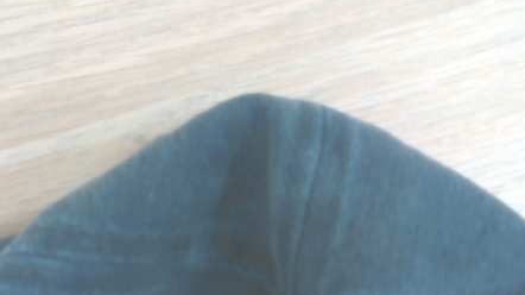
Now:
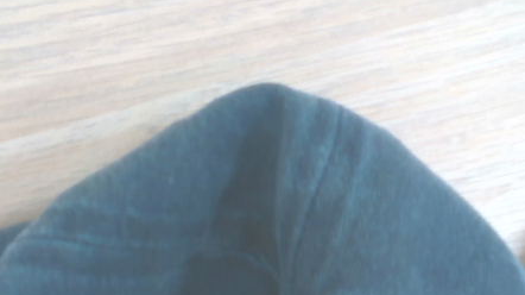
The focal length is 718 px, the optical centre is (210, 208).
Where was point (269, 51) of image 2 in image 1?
[255, 57]
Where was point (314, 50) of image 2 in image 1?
[301, 54]
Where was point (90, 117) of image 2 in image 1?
[77, 127]
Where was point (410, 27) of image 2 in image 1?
[399, 29]
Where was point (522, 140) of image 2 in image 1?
[515, 141]
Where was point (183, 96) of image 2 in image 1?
[170, 104]
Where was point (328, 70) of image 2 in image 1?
[316, 74]
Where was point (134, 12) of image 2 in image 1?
[119, 21]
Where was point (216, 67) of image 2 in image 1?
[202, 74]
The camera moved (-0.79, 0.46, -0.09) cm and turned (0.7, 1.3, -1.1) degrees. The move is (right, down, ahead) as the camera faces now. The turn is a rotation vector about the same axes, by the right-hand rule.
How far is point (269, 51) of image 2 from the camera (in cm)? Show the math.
Same point in image 1: (255, 57)
Lens distortion: small
With the camera's turn undone = (255, 57) rotated by (-0.7, -1.3, 1.1) degrees = (241, 67)
Shift in x = 241 − 269 = -28 px
Pixels from centre = 241 − 210 = 31 px
Depth = (focal length × move right − pixels from centre × move ahead) / shift = (718 × (-0.79) − 31 × (-0.09)) / (-28) = (-567.22 − (-2.79)) / (-28) = -564.43 / (-28) = 20.2 cm
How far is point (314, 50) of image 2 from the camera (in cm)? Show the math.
Same point in image 1: (301, 54)
Lens distortion: small
With the camera's turn undone = (301, 54) rotated by (-0.7, -1.3, 1.1) degrees = (287, 65)
Shift in x = 287 − 314 = -27 px
Pixels from centre = 287 − 210 = 77 px
Depth = (focal length × move right − pixels from centre × move ahead) / shift = (718 × (-0.79) − 77 × (-0.09)) / (-27) = (-567.22 − (-6.93)) / (-27) = -560.29 / (-27) = 20.8 cm
